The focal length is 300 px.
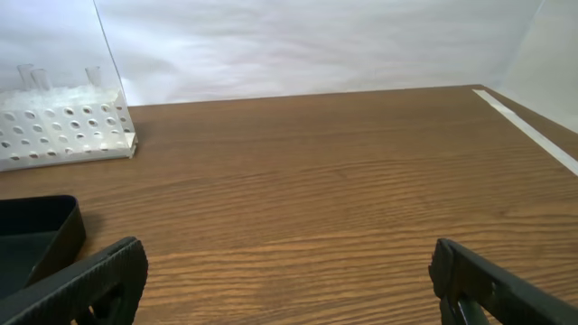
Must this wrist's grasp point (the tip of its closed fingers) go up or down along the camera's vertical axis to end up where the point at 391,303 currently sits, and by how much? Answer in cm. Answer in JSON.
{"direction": "down", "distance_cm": 8.9}

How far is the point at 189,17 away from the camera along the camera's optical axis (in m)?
0.510

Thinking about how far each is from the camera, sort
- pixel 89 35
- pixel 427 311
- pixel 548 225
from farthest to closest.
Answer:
pixel 89 35 > pixel 548 225 > pixel 427 311

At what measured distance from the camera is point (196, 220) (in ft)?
1.071

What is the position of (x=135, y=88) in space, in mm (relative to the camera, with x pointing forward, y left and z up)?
(563, 296, 147)

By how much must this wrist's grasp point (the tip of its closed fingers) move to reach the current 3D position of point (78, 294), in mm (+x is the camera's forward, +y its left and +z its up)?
(-29, 50, -2)

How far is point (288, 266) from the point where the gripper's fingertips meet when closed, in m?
0.193

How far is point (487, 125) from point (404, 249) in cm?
35.7

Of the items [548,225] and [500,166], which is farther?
[500,166]

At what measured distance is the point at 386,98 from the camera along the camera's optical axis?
60.8cm

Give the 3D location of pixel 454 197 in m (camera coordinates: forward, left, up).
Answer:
(0.361, -0.203, -0.039)

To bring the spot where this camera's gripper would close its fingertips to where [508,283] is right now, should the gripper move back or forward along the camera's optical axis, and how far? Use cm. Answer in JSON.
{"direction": "back", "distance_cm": 3.0}

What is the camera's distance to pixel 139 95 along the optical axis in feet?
1.879

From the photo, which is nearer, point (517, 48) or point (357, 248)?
point (357, 248)

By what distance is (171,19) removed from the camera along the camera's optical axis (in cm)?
50.7

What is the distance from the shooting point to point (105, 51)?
519 mm

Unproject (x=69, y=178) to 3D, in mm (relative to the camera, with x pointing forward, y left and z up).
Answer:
(389, 292, -17)

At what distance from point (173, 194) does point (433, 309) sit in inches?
11.82

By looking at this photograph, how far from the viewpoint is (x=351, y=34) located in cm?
57.2

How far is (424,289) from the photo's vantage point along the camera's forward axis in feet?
0.851

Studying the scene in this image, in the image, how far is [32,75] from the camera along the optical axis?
1.697 feet

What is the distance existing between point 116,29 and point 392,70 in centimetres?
53.5

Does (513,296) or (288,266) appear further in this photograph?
(288,266)

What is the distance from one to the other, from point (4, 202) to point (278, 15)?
18.56 inches

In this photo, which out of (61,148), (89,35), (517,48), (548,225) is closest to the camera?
(548,225)

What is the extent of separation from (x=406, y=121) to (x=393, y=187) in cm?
19.9

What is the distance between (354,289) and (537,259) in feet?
0.617
